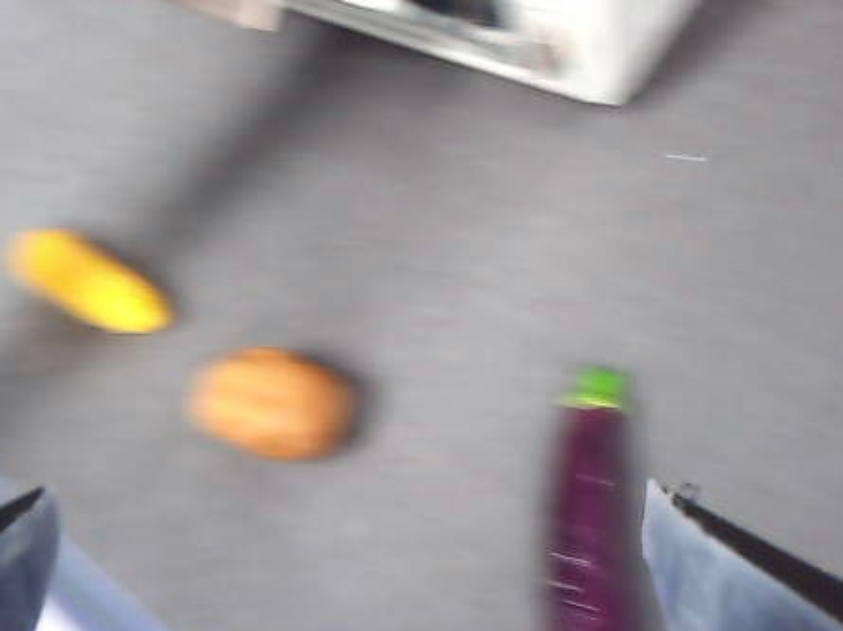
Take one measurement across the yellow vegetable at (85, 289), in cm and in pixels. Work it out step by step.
Physical size ≈ 4.7 cm
Endpoints: (72, 313), (107, 254)
Apparent size = √((107 − 72)² + (313 − 254)²) = 69 px
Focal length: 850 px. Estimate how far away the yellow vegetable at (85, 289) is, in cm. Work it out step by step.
Distance from the camera = focal length × physical size ÷ apparent size = 850 × 4.7 ÷ 69 = 57.9 cm
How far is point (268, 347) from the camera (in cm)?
50.8
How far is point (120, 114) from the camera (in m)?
0.695
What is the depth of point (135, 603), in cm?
51.4
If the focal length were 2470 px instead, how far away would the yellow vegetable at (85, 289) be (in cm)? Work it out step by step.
Distance from the camera = focal length × physical size ÷ apparent size = 2470 × 4.7 ÷ 69 = 168.2 cm
